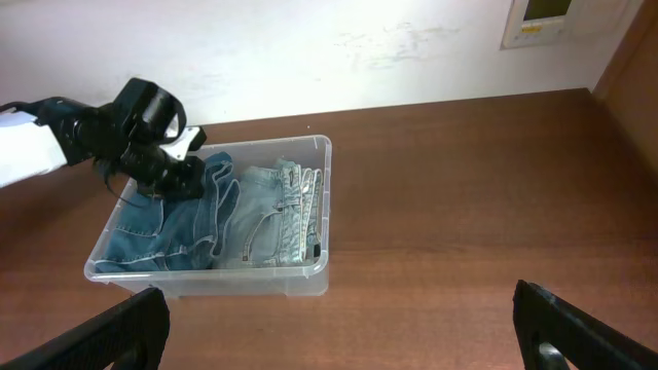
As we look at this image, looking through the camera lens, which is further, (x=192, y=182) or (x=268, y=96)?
(x=268, y=96)

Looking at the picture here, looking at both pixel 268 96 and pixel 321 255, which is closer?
pixel 321 255

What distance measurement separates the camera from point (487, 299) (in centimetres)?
53.2

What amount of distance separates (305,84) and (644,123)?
2.390 feet

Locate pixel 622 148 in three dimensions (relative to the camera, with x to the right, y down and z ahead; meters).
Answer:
(0.612, -0.073, 0.682)

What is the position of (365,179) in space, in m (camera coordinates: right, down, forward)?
(0.086, -0.010, 0.724)

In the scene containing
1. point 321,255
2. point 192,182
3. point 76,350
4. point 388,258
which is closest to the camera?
point 76,350

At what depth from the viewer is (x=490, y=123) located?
778 mm

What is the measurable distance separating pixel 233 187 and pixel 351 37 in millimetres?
415

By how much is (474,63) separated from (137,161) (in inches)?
28.48

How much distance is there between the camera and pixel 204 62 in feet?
2.578

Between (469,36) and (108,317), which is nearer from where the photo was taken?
(108,317)

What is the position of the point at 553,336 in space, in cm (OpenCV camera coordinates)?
(4.8, 3.2, 7.0)

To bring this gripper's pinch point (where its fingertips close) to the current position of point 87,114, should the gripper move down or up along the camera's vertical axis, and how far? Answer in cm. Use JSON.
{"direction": "up", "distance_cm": 11.3}

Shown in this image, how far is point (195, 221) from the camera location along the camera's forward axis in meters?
0.556

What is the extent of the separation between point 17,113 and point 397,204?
583mm

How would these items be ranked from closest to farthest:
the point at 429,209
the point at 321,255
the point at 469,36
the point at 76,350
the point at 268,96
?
the point at 76,350
the point at 321,255
the point at 429,209
the point at 469,36
the point at 268,96

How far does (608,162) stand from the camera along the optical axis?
663 mm

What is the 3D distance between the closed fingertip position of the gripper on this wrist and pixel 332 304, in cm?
49.7

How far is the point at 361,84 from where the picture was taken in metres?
0.821

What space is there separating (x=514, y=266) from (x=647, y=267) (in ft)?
0.645

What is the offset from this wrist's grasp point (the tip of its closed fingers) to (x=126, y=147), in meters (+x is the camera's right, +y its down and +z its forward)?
(-0.253, -0.081, 0.328)

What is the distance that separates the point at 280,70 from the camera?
79.7 cm

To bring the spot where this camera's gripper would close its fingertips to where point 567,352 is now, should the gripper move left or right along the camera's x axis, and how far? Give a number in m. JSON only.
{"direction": "right", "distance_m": 0.048}

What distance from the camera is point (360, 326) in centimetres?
53.5

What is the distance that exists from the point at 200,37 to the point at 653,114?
3.114 feet

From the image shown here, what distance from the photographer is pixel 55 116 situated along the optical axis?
35.2 cm
